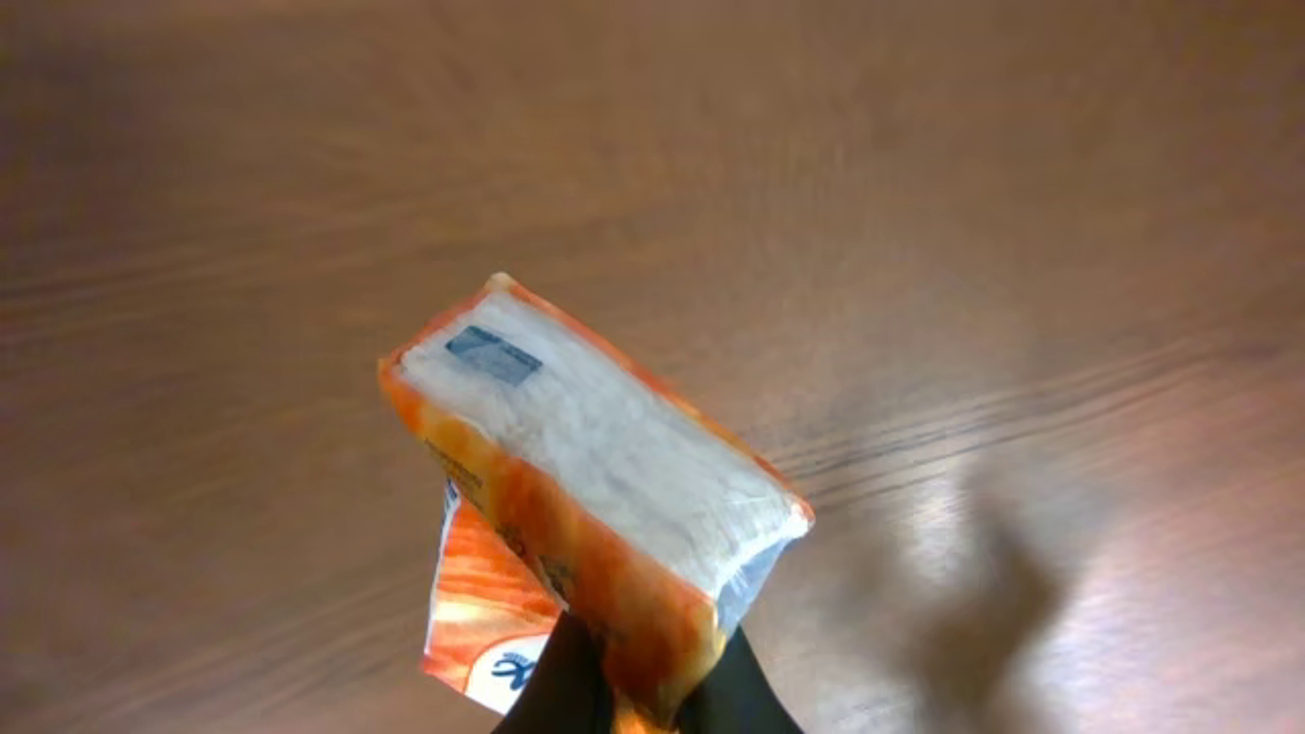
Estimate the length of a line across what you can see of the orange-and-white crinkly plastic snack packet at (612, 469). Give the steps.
Actual span: about 2.9 cm
Opposite edges: (513, 550), (691, 406)
Span in the image = sqrt((691 - 513)^2 + (550 - 406)^2) = 229 px
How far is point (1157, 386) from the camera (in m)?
0.375
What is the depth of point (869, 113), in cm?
32.8
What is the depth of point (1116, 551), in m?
0.373
